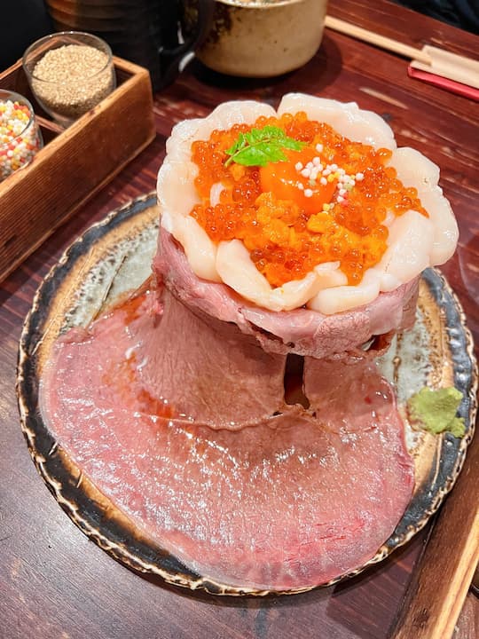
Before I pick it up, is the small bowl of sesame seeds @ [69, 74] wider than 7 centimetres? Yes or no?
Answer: No
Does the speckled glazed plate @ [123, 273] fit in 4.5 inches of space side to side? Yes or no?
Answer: No
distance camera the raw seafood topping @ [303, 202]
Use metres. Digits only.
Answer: 0.330
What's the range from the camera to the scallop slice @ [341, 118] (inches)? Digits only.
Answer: 14.3
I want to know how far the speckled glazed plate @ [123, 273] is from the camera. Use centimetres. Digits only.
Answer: 41.8
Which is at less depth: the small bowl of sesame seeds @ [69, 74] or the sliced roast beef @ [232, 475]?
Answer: sliced roast beef
